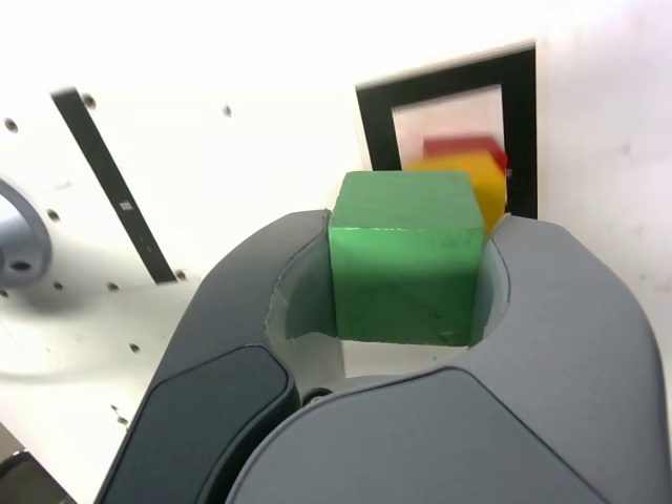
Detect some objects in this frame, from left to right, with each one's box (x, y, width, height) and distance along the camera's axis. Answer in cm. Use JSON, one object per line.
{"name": "gray metal cylinder", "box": [0, 180, 51, 109], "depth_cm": 31.1}
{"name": "red block", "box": [423, 135, 84, 39], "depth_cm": 24.7}

